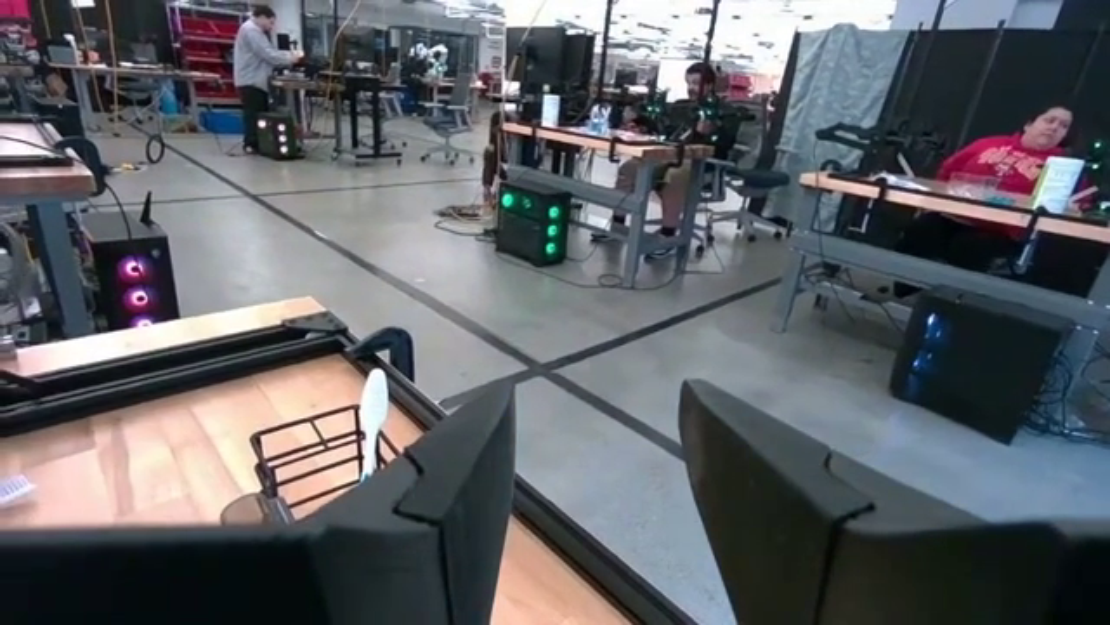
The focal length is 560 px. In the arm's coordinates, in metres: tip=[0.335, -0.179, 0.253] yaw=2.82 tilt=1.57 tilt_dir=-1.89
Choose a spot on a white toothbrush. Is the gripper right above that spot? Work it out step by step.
White toothbrush: at (375, 391)
Going straight down, the gripper lands: below the picture
Gap right in the picture: about -0.099 m
Gap up in the picture: about 0.166 m
Picture right, in the arm's axes = (cos(yaw), sin(yaw)) = (cos(2.82), sin(2.82)) = (-0.949, 0.316)
Picture up, in the arm's axes = (-sin(yaw), cos(yaw)) = (-0.316, -0.949)
Move = gap right * picture right + gap up * picture up = -0.099 * (-0.949, 0.316) + 0.166 * (-0.316, -0.949) = (0.041, -0.189) m
Target = tip + move = (0.335, -0.179) + (0.041, -0.189) = (0.376, -0.368) m
Length of the move = sqrt(0.041^2 + (-0.189)^2) = 0.193 m
Lined up (within 0.02 m)? 0.193 >= 0.02, so no
